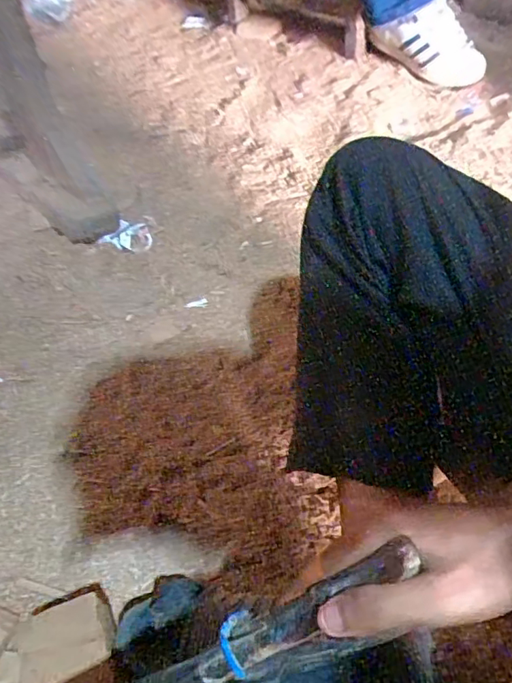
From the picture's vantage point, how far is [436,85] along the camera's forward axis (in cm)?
117.3

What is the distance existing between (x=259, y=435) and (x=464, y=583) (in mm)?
391

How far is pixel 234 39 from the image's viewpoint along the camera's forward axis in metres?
1.39

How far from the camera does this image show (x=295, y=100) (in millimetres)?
1223

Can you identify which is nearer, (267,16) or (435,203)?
(435,203)

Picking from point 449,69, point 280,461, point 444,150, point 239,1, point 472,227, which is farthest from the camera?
point 239,1

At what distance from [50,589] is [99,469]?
0.439 ft

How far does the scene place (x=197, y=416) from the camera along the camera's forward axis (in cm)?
64.7

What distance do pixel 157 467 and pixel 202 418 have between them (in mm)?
82

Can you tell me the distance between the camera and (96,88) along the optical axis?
1254 millimetres

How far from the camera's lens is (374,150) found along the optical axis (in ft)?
1.40

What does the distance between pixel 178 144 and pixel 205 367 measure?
0.62 metres

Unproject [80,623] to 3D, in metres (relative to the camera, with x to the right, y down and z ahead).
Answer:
(-0.140, 0.224, 0.410)

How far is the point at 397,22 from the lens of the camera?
1090 millimetres

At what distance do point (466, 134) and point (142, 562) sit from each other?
1.01 metres

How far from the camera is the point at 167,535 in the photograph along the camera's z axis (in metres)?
0.54

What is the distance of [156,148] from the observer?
1.09 metres

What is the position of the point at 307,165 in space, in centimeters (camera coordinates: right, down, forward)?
(10.2, -34.8, 102.2)

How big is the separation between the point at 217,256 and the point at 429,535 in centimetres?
65.5

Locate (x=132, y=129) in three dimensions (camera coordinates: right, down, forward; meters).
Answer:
(-0.272, -0.467, 1.134)

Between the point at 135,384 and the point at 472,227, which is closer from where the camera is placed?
the point at 472,227

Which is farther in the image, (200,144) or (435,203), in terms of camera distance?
(200,144)

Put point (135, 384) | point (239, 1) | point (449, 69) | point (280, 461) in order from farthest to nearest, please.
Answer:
point (239, 1), point (449, 69), point (135, 384), point (280, 461)
